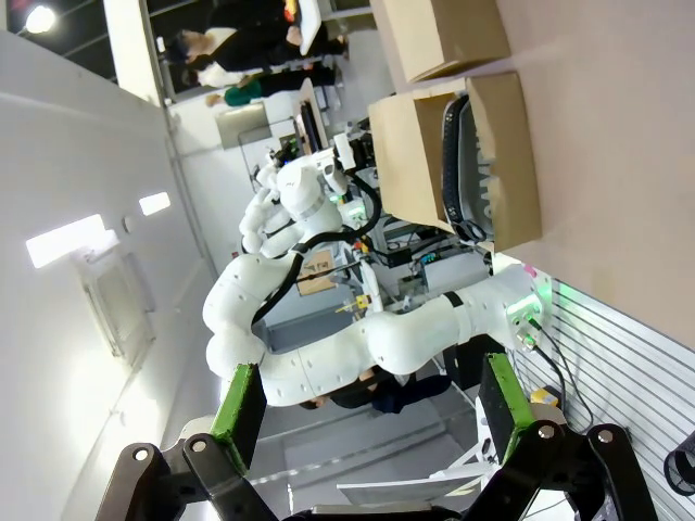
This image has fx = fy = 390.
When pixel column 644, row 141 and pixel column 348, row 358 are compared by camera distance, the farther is pixel column 348, row 358.
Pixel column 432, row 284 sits 103.6 inches from the camera.
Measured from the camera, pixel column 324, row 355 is 30.5 inches away.
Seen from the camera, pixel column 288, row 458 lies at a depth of 159.3 inches.
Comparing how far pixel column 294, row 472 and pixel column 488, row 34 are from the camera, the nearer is pixel column 488, row 34.
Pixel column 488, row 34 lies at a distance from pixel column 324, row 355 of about 24.9 inches.
